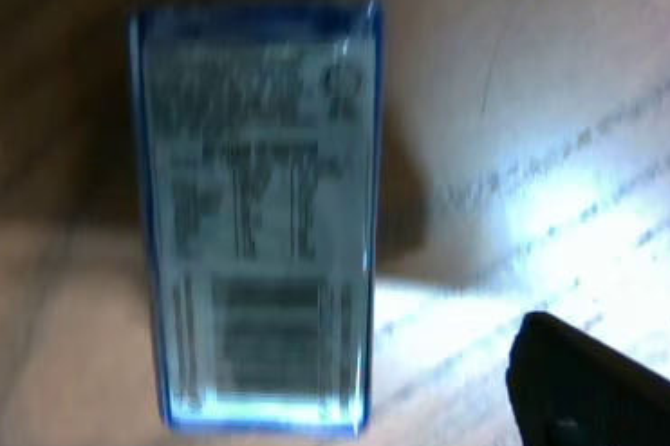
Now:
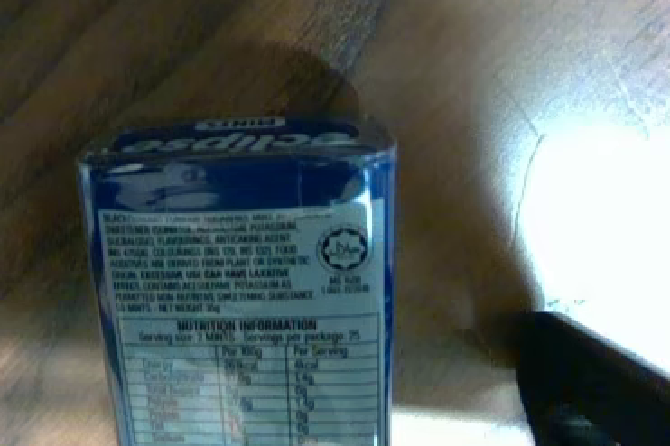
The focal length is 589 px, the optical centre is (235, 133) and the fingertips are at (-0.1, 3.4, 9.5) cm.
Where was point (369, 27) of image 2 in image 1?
out of view
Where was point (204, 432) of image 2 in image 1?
[221, 246]
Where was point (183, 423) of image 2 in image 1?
[202, 237]
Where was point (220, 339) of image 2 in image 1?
[238, 162]
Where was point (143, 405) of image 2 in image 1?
[170, 221]
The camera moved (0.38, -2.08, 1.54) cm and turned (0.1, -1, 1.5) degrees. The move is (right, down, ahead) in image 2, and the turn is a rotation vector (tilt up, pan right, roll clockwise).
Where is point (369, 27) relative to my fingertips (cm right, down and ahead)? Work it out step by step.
Same point in image 1: out of view, so can't triangulate
Depth ≈ 8.3 cm
Right of the camera = (x − centre x) × depth ÷ focal length = (369 − 235) × 8.3 ÷ 589 = 1.9 cm
Down from the camera = (y − centre y) × depth ÷ focal length = (27 − 133) × 8.3 ÷ 589 = -1.5 cm
Offset = (right, down, depth) − fingertips = (1.9, -1.5, 8.3) − (-0.1, 3.4, 9.5) = (2.0, -4.9, -1.2) cm
Between the fingers? no
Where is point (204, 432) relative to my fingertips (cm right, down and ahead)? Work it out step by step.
Same point in image 1: (221, 246)
Lens distortion: small
Corrected for the turn = (221, 246) rotated by (-0.1, 1, -1.5) degrees = (234, 247)
Shift in y = 247 − 432 = -185 px
Pixels from centre = 247 − 133 = 114 px
Depth = (focal length × move down − pixels from centre × move ahead) ÷ shift = (589 × (-2.08) − 114 × 1.54) ÷ (-185) = (-1225.12 − 175.56) ÷ (-185) = -1400.68 ÷ (-185) = 7.6 cm
Right of the camera = (x − centre x) × depth ÷ focal length = (204 − 235) × 7.6 ÷ 589 = -0.4 cm
Down from the camera = (y − centre y) × depth ÷ focal length = (432 − 133) × 7.6 ÷ 589 = 3.9 cm
Offset = (right, down, depth) − fingertips = (-0.4, 3.9, 7.6) − (-0.1, 3.4, 9.5) = (-0.3, 0.5, -1.9) cm
Between the fingers? yes
